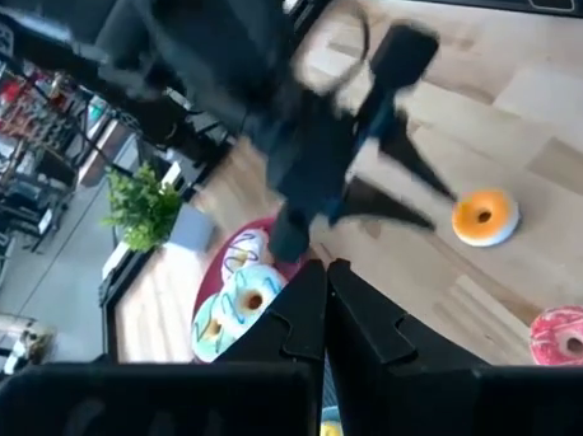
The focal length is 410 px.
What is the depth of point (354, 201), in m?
0.299
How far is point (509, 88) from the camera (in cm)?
37.0
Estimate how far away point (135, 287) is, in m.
0.802
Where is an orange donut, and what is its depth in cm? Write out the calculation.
Location: (485, 211)
Edges: (452, 218), (518, 218)
Size in the image = 518 - 452 = 66 px
Actual size ≈ 4.9 cm
Depth = focal length · actual size / size in the image = 410 · 4.9 / 66 = 30.4 cm
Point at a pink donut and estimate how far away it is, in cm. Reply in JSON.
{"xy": [575, 338], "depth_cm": 24.5}
